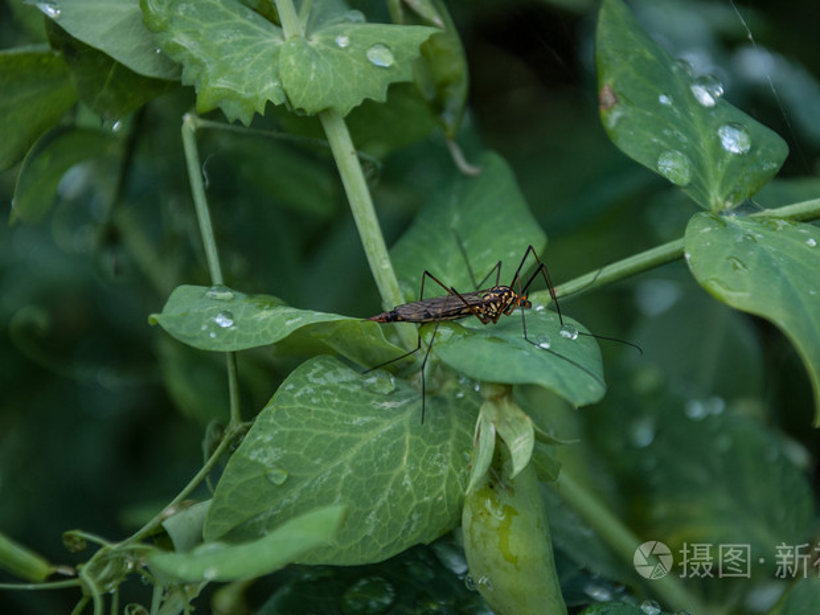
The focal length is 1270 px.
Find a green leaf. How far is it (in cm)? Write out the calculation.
Location: (351, 463)
Edges: (221, 479), (470, 447)
Size in the image = sqrt((470 - 221)^2 + (479 - 447)^2) = 251 px
Actual size: about 2.6 cm
Distance = focal length * actual size / size in the image = 1270 * 2.6 / 251 = 13.2 cm
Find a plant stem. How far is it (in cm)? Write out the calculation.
Location: (364, 214)
Edges: (329, 109), (409, 347)
Size in the image = sqrt((409 - 329)^2 + (347 - 109)^2) = 251 px
Actual size: about 2.9 cm
Distance = focal length * actual size / size in the image = 1270 * 2.9 / 251 = 14.7 cm
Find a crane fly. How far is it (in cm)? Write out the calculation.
Location: (472, 307)
Edges: (369, 318), (552, 286)
Size in the image = sqrt((552 - 369)^2 + (318 - 286)^2) = 186 px
Actual size: about 2.2 cm
Distance = focal length * actual size / size in the image = 1270 * 2.2 / 186 = 15.0 cm
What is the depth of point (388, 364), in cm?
14.1
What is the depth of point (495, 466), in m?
0.130
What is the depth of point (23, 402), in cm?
22.1
